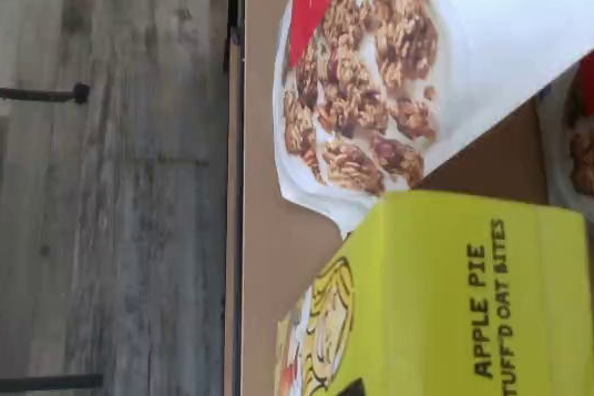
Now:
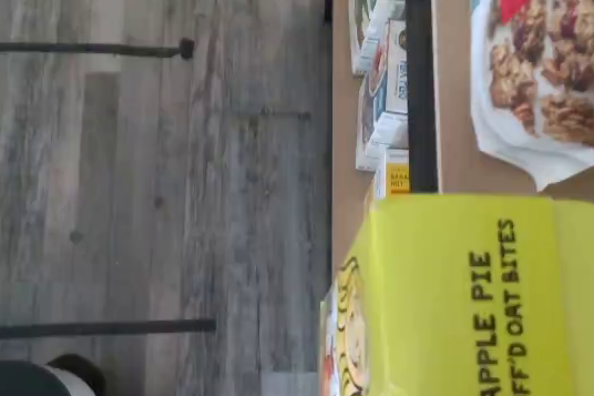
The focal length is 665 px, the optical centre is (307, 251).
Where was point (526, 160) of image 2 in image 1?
[326, 207]
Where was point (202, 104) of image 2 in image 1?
[95, 150]
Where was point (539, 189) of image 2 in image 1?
[342, 235]
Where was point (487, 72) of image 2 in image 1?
[282, 118]
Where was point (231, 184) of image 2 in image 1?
[124, 232]
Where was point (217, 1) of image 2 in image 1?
[115, 48]
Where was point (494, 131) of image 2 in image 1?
[292, 178]
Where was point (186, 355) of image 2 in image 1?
out of view
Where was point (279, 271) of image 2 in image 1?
[173, 321]
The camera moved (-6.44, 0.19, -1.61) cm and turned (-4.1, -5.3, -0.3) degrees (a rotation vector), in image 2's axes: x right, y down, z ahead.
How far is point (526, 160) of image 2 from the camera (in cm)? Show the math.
Same point in image 1: (326, 207)
Lens distortion: small
Corrected for the turn = (326, 207) rotated by (4.1, 5.3, 0.3) degrees = (389, 159)
Shift in x = 389 − 526 = -137 px
Pixels from centre = 389 − 307 = 82 px
Depth = (focal length × move right − pixels from centre × move ahead) ÷ shift = (665 × (-6.44) − 82 × (-1.61)) ÷ (-137) = (-4282.6 − (-132.02)) ÷ (-137) = -4150.58 ÷ (-137) = 30.3 cm
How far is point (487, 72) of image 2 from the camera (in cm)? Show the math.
Same point in image 1: (282, 118)
Lens distortion: small
Corrected for the turn = (282, 118) rotated by (4.1, 5.3, 0.3) degrees = (345, 68)
Shift in x = 345 − 487 = -142 px
Pixels from centre = 345 − 307 = 38 px
Depth = (focal length × move right − pixels from centre × move ahead) ÷ shift = (665 × (-6.44) − 38 × (-1.61)) ÷ (-142) = (-4282.6 − (-61.18)) ÷ (-142) = -4221.42 ÷ (-142) = 29.7 cm
